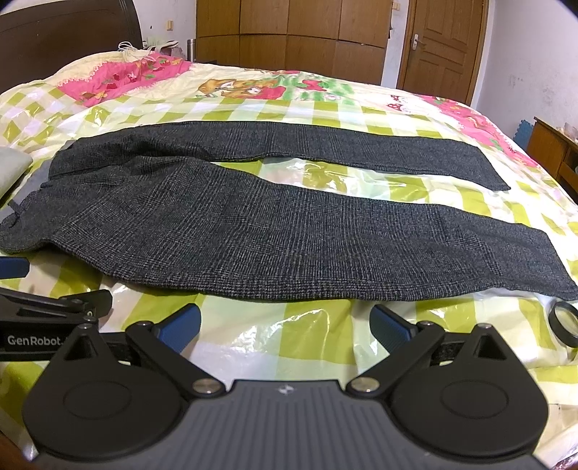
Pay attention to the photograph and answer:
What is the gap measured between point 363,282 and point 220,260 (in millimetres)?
113

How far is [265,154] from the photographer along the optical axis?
346 mm

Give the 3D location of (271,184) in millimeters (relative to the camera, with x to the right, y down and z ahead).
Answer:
(-18, -66, 311)

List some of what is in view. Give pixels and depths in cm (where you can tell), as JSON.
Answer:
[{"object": "glossy clear plastic sheet", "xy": [325, 173]}, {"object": "flat pants", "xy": [252, 224], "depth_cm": 25.7}, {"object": "door", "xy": [444, 43], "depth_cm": 183.6}, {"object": "small black ring", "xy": [563, 325]}, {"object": "wooden cabinet", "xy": [549, 144]}, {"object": "wooden wardrobe", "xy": [289, 32], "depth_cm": 175.9}]

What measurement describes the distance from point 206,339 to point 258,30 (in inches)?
97.36

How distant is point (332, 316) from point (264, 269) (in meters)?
0.065

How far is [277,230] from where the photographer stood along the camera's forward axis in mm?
254

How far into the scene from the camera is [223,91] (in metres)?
0.705

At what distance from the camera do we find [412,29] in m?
1.843

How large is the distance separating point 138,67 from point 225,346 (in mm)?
1240

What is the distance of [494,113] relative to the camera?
6.100 feet

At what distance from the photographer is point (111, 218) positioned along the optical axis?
230 millimetres

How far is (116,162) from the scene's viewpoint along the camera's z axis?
0.325 m

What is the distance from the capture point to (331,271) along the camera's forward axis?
0.206 metres

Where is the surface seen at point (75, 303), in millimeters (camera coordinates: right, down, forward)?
(-108, 32, 105)

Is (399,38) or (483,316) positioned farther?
(399,38)

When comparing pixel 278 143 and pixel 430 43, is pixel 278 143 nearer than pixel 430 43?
Yes

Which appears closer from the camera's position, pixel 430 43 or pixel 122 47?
pixel 122 47
